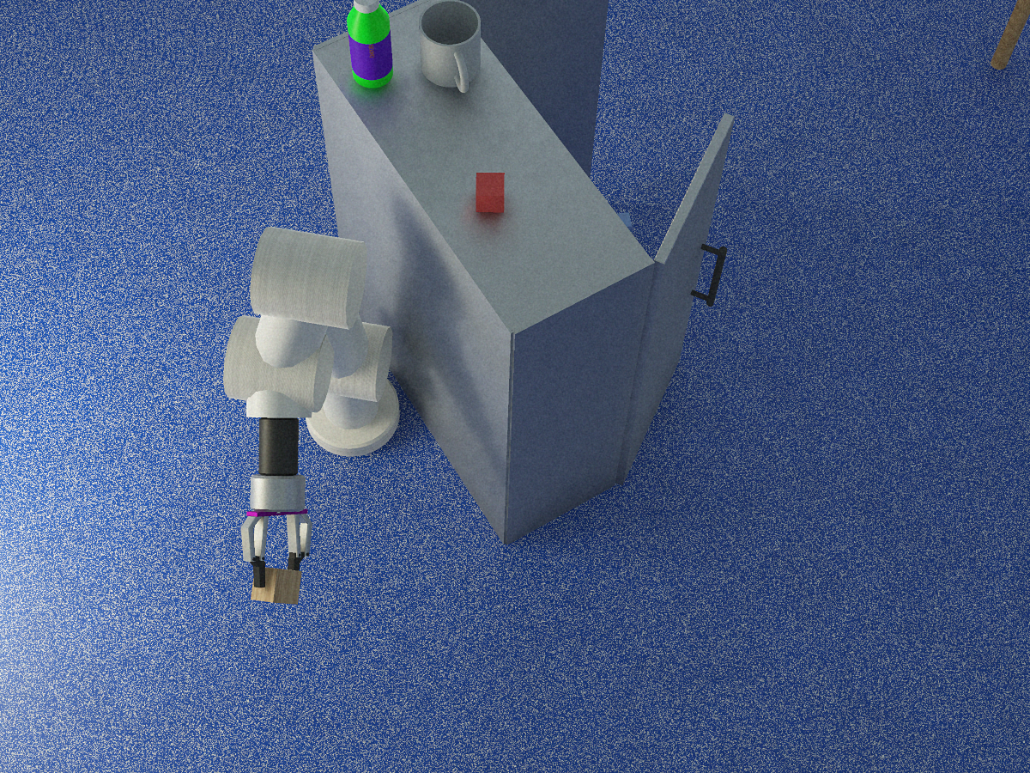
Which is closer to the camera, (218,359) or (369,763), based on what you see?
(369,763)

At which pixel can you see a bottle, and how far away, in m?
(370, 44), 1.832 m

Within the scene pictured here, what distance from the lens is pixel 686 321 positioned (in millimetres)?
2293

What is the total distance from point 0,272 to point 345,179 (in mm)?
726

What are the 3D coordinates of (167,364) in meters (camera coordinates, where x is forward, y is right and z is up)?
(2.408, -0.546, 0.034)

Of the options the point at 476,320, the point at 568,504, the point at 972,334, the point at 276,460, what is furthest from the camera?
the point at 972,334

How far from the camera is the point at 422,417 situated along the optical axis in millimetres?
2362

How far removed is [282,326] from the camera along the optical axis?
190.4 centimetres

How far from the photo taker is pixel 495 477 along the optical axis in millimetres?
2120

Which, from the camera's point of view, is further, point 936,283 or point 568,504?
point 936,283

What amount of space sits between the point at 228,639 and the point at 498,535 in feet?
1.371

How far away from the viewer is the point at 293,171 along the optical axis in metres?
2.593

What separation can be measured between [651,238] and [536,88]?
41.2 centimetres

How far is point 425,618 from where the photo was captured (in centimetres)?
221.5

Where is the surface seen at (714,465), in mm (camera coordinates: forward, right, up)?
(2342, 305, -121)

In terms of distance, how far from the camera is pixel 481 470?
7.147 ft

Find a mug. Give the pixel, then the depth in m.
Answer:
(450, 31), 1.921 m

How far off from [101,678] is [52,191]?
859 mm

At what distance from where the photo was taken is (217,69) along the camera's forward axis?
8.842 feet
